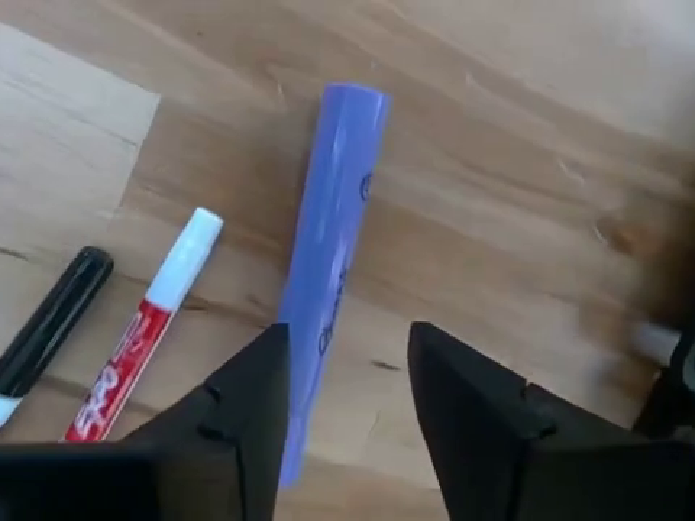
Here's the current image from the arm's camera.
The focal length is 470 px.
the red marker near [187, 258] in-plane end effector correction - 0.044 metres left; 0.010 metres up.
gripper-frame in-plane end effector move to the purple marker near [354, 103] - 0.001 metres right; 0.051 metres up.
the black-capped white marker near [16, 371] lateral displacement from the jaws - 0.090 metres left.
